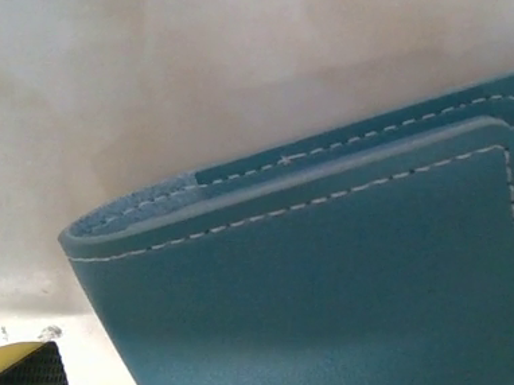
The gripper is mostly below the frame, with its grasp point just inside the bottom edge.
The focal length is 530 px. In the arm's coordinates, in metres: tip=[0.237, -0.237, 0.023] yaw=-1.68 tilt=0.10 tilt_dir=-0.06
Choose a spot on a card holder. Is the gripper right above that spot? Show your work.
Card holder: pixel (345, 310)
Where the gripper would land: (321, 372)
Gap right in the picture ≈ 0.003 m
Gap up in the picture ≈ 0.016 m
Picture right, in the arm's axes = (cos(yaw), sin(yaw)) = (cos(-1.68), sin(-1.68)) = (-0.109, -0.994)
Picture up, in the arm's axes = (-sin(yaw), cos(yaw)) = (0.994, -0.109)
Move = gap right · picture right + gap up · picture up = 0.003 · (-0.109, -0.994) + 0.016 · (0.994, -0.109) = (0.016, -0.005) m
Target = tip + move = (0.237, -0.237) + (0.016, -0.005) = (0.253, -0.242) m
Length of the move = √(0.016² + (-0.005)²) = 0.017 m
Lined up (within 0.02 m)? 0.017 < 0.02, so yes
